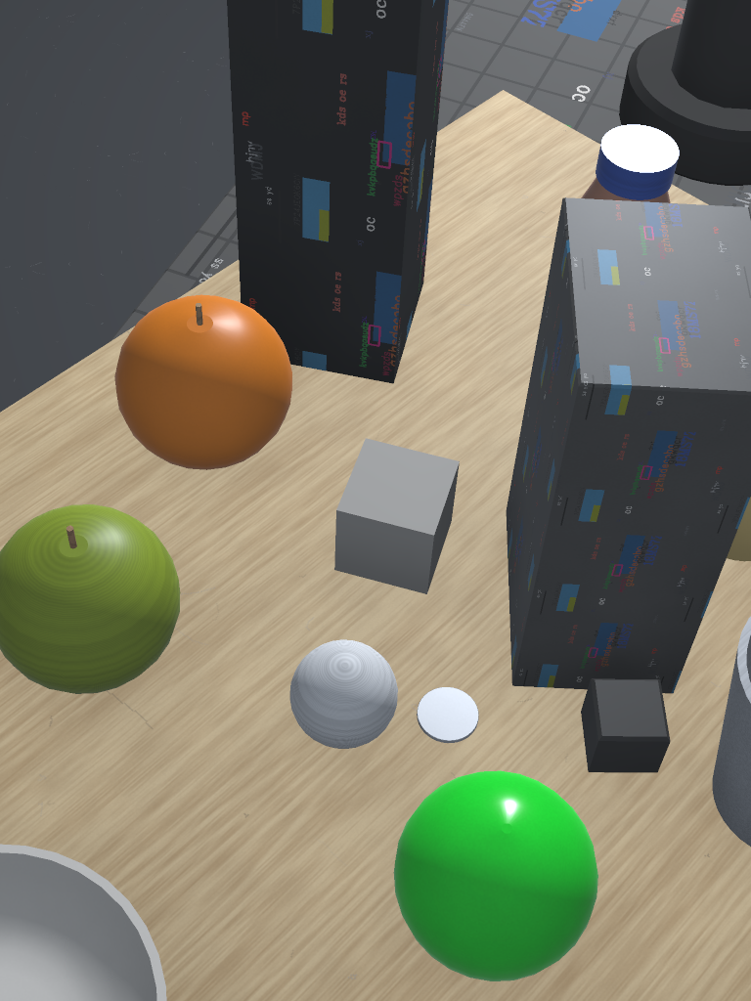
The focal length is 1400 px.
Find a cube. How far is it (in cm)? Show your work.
Pixel: (625, 725)
Edge pixels: (625, 771), (626, 679)
Size in pixels = √((626 - 625)² + (771 - 679)²) = 92 px
True size ≈ 3.4 cm
Depth = focal length · true size / size in pixels = 1400 · 3.4 / 92 = 51.7 cm
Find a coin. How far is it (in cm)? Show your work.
Pixel: (447, 715)
Edge pixels: (417, 715), (478, 715)
Size in pixels = 478 - 417 = 61 px
True size ≈ 2.4 cm
Depth = focal length · true size / size in pixels = 1400 · 2.4 / 61 = 55.1 cm
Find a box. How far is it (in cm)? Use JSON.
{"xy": [631, 442], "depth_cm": 43.2}
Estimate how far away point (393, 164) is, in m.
0.550
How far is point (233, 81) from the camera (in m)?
0.536
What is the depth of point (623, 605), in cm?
50.0
